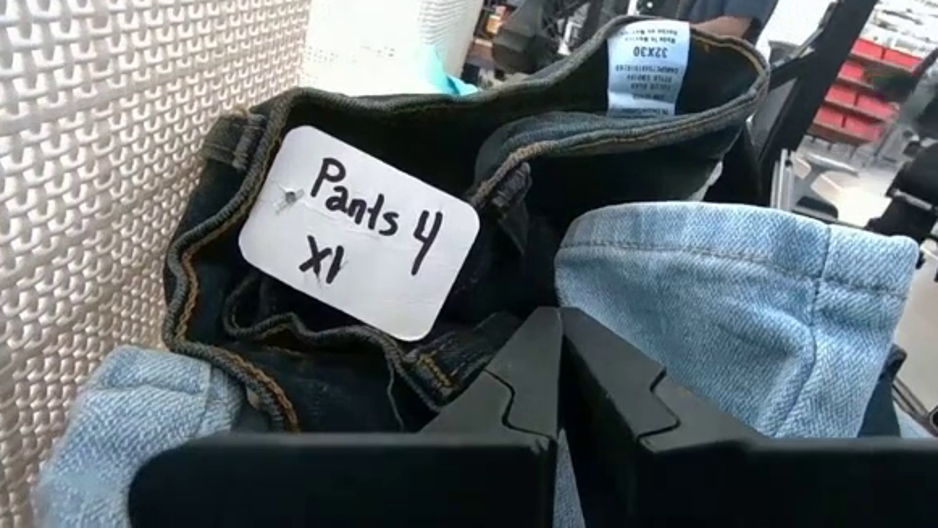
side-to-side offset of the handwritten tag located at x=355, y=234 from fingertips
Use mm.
48 mm to the left
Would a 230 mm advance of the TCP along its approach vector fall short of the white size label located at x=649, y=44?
no
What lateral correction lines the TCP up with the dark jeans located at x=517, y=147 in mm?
10 mm to the left
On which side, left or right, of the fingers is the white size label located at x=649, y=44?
right
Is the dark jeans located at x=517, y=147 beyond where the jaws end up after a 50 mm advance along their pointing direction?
no
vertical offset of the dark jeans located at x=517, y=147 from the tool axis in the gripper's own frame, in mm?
32 mm up
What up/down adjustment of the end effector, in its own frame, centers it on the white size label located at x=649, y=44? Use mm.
58 mm up
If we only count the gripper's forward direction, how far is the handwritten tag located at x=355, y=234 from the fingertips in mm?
21 mm
